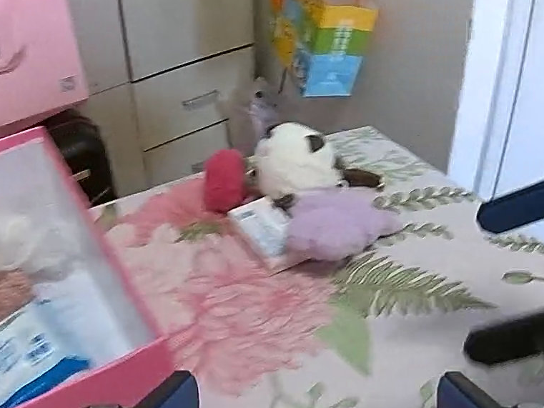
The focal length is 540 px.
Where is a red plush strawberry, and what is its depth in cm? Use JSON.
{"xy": [224, 177], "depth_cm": 47.7}
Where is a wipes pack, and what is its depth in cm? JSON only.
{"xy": [21, 352], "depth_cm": 32.5}
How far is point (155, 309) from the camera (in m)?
0.406
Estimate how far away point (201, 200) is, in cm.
51.6
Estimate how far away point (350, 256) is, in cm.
45.9
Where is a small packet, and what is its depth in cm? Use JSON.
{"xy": [264, 231], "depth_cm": 44.9}
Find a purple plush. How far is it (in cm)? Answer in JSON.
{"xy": [339, 227], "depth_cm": 40.8}
